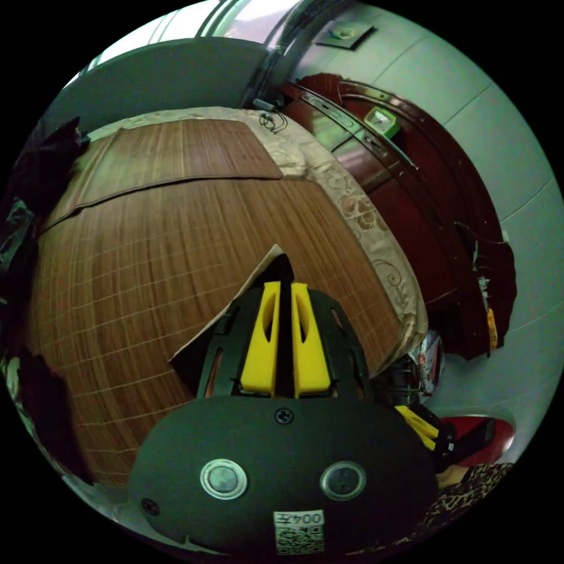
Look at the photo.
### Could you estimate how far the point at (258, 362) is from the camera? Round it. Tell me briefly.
Estimated at 3 inches.

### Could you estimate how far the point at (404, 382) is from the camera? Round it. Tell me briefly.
Estimated at 24 inches.

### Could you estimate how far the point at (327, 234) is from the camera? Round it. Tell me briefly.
Estimated at 23 inches.

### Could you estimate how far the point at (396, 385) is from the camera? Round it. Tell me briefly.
Estimated at 26 inches.

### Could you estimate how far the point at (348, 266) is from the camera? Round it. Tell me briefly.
Estimated at 22 inches.

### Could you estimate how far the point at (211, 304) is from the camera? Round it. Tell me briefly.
Estimated at 13 inches.

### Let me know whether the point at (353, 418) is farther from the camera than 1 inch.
Yes.

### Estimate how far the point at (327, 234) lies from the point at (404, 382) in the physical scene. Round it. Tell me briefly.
My estimate is 31 inches.

